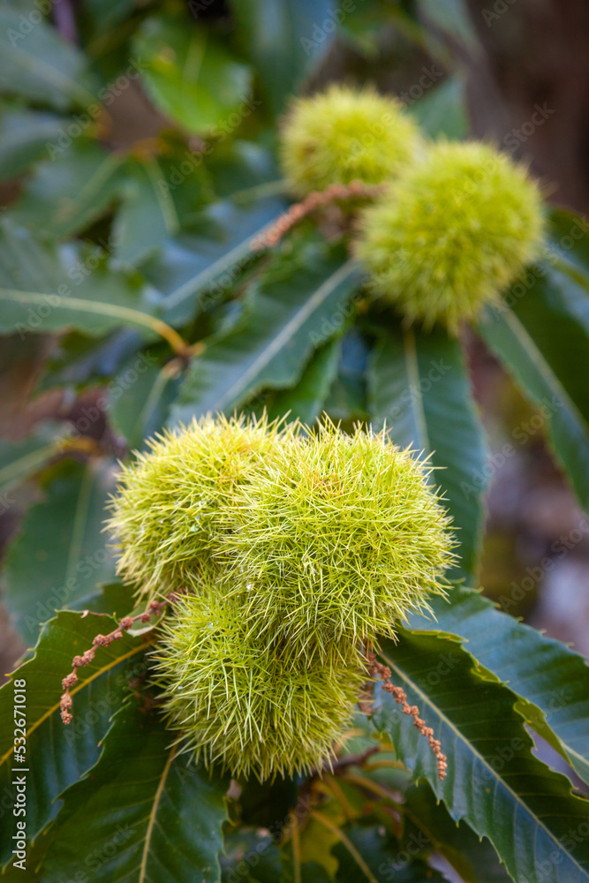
### What's the z-distance of the spot at pixel x=314, y=558 from the camera?
~16.8 centimeters

### what is distance of the spiky green chestnut burr near x=336, y=539 to the camera
~16.7 centimeters

### Find the distance between the green leaf near x=434, y=421 and the camera.
~28.5 centimeters

### At what distance from the camera does the dried flower spike near x=408, y=711 appear?
~18.5 centimeters

### depth of the spot at pixel x=40, y=296
~30.1 centimeters

### What's the distance from my viewpoint to the spot at pixel x=391, y=355?
~31.0 centimeters

### What distance is the spot at pixel x=81, y=305 from the camera at?
~30.6 centimeters

